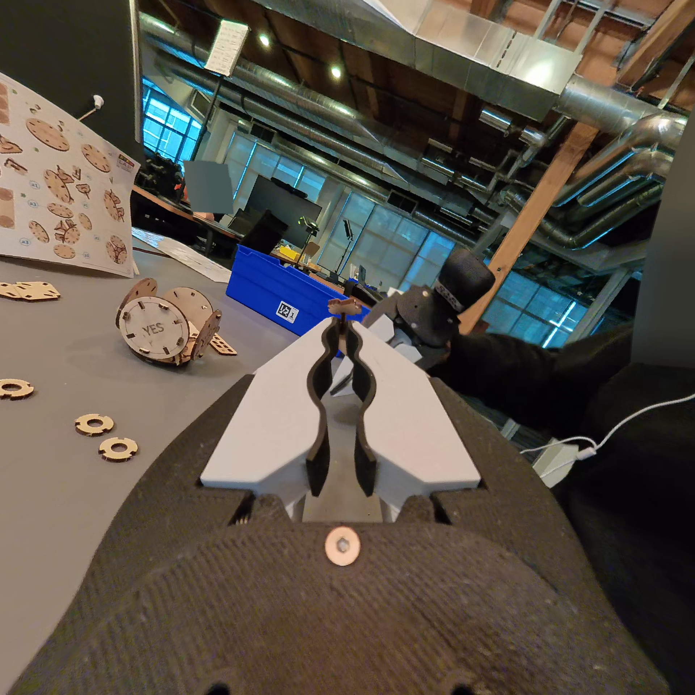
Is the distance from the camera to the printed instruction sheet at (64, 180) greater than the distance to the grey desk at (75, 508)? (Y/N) Y.
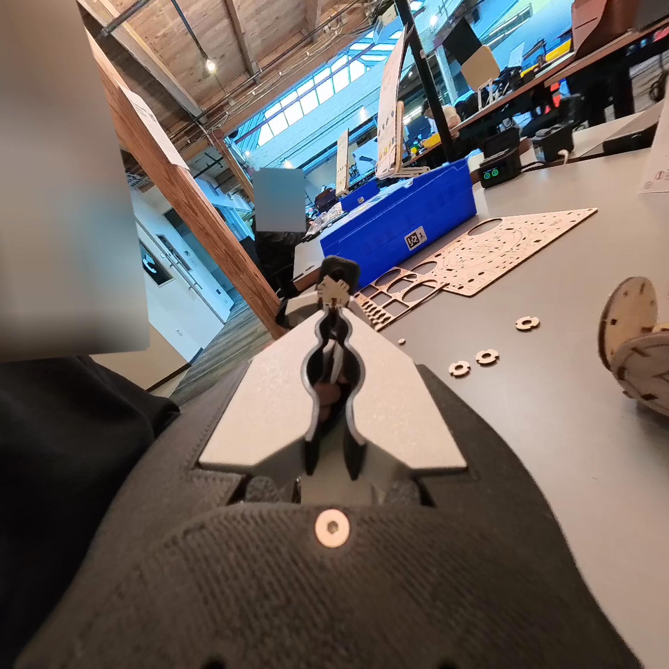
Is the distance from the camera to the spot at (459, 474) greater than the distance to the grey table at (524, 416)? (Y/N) N.
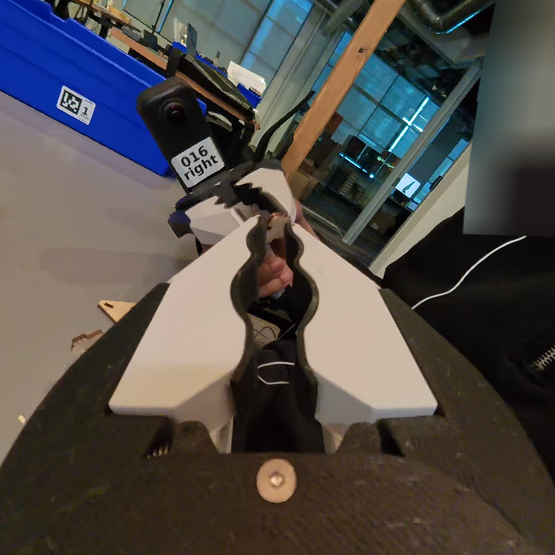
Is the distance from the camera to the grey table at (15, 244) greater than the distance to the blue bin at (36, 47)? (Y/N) N.
